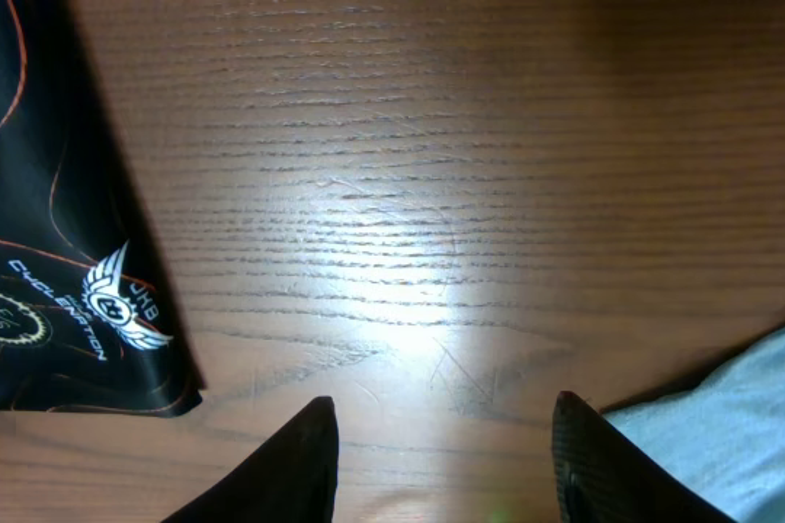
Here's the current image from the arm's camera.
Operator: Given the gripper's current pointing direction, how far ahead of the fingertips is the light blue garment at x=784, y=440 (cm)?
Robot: 9.7 centimeters.
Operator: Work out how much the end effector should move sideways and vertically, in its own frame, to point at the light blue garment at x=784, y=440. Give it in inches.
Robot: Right 6.4 inches, down 4.0 inches.
